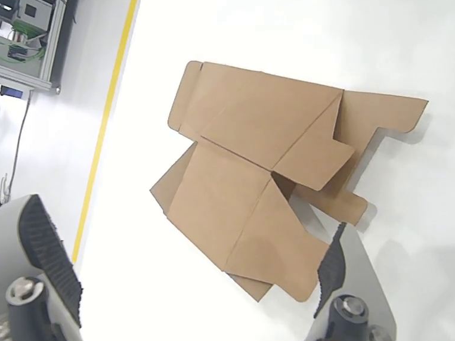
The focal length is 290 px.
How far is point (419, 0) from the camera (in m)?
0.16
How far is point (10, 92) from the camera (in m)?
3.61
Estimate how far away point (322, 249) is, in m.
0.16
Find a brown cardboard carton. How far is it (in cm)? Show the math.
Position in the image: (262, 133)
Endpoints: (252, 295), (303, 82)
Apparent size = √((303 − 252)² + (295 − 82)²) = 219 px
True size ≈ 16.0 cm
Depth = focal length × true size ÷ apparent size = 290 × 16.0 ÷ 219 = 21.2 cm
